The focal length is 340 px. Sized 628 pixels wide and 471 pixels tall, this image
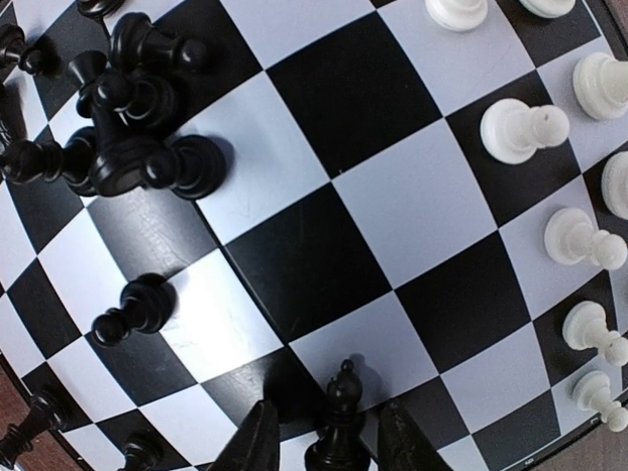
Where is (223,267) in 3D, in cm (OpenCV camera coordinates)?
(-2.3, 0.8, 8.6)

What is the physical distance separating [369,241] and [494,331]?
0.05 metres

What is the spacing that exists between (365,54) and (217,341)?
0.277 ft

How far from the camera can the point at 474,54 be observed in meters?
0.07

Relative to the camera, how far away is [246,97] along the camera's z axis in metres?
0.08

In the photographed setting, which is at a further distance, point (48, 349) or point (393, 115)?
point (48, 349)

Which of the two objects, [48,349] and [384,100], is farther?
[48,349]

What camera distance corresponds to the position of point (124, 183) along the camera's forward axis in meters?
0.07

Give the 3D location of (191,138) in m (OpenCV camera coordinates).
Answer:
(-0.029, -0.023, 0.075)

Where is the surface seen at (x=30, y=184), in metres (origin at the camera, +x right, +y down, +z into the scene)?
(-0.094, -0.017, 0.086)

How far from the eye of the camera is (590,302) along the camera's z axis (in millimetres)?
79

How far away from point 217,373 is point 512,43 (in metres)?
0.12

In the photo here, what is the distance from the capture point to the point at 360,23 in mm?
71

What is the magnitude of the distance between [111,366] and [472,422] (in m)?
0.12

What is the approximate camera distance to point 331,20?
7.2 cm

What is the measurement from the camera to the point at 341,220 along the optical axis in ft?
0.27

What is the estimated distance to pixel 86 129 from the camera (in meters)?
0.07

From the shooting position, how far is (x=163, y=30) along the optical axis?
0.07 meters

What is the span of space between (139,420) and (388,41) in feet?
0.47

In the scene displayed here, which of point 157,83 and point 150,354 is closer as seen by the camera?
point 157,83

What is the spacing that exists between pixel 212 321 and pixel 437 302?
0.06 meters
